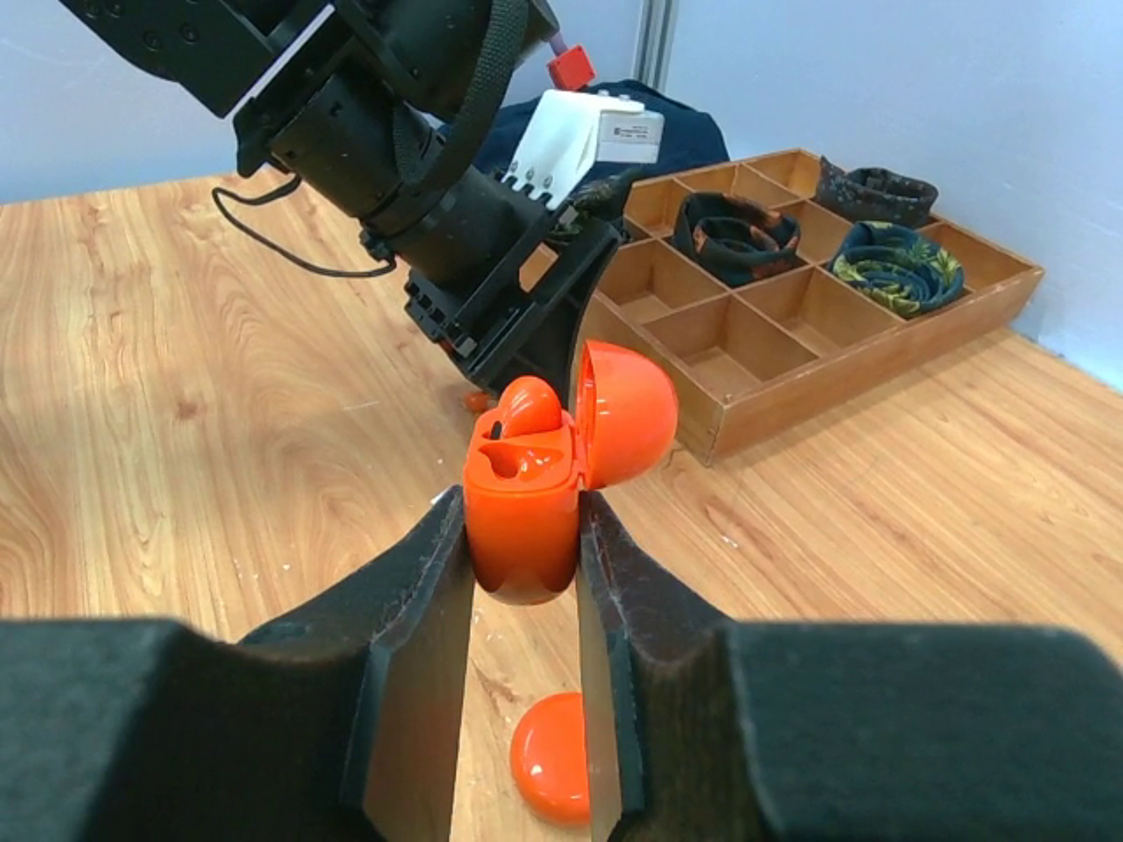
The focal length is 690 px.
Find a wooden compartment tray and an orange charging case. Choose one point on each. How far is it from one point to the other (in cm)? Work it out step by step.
Wooden compartment tray: pixel (762, 355), depth ≈ 46.3 cm
Orange charging case: pixel (536, 455), depth ≈ 12.8 cm
Offset in the image plane ≈ 15.2 cm
Depth offset = 46.3 - 12.8 = 33.5 cm
Total distance = √(offset in the image plane² + depth offset²) = √(15.2² + 33.5²) = 36.8 cm
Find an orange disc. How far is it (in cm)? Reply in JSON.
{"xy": [548, 746], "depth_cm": 26.3}
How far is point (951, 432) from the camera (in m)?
0.452
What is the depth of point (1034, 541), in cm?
38.6
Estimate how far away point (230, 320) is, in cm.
48.8
